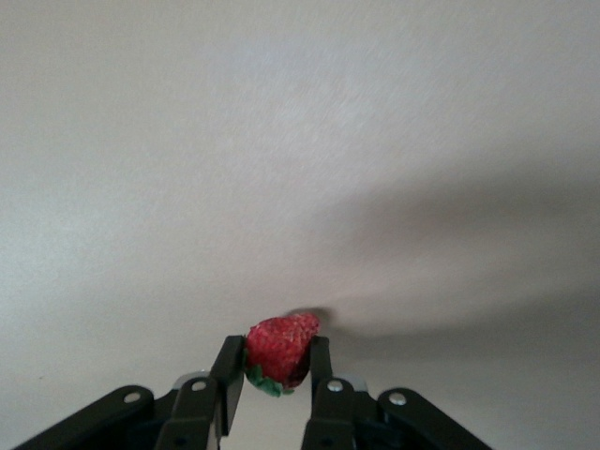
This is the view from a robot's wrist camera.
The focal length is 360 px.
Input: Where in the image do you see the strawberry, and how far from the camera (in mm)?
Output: 278,351, 144 millimeters
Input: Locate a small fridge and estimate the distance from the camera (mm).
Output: not visible
